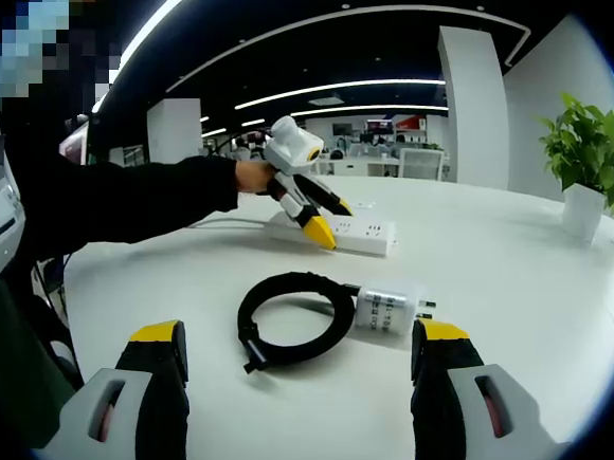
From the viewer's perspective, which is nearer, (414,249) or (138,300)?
(138,300)

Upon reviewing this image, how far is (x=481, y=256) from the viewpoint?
0.256 metres

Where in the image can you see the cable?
(293,318)

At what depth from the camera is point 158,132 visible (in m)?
3.906

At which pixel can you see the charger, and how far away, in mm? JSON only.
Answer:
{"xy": [389, 308], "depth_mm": 153}

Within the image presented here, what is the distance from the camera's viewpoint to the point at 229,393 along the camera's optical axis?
115 mm

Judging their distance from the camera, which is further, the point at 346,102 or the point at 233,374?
the point at 346,102

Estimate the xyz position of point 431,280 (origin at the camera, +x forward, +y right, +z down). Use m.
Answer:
(0.224, 0.143, 0.058)

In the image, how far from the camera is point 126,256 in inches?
12.93

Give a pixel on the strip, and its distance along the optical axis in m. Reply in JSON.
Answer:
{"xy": [359, 232], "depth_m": 0.307}

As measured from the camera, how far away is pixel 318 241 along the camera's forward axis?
0.314 metres

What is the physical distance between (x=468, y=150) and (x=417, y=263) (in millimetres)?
3219

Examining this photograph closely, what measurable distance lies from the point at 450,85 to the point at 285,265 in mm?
3660

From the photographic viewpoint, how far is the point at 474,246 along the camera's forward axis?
0.936 feet

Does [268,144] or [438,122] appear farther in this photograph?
[438,122]

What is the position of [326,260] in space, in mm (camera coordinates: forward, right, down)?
(292, 26, 40)

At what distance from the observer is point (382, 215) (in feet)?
1.518

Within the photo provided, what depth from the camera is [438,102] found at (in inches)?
167.34

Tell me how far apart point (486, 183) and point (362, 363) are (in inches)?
137.91

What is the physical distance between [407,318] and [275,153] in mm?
282
